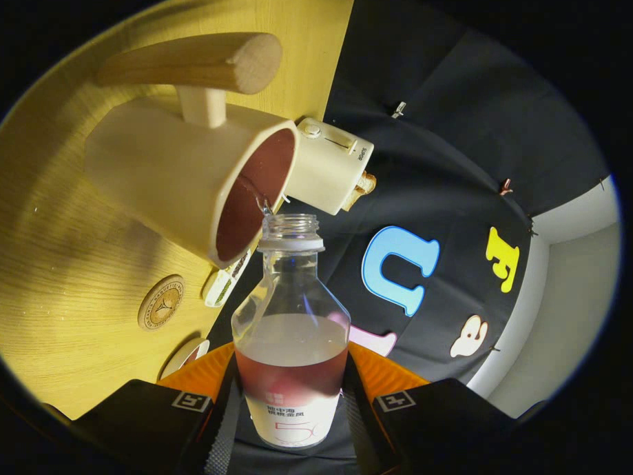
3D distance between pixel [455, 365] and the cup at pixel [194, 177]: 1.21 m
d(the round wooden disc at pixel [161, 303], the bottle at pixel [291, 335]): 0.20 m
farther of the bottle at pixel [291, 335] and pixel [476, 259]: pixel [476, 259]
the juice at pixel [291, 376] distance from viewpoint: 0.08 m
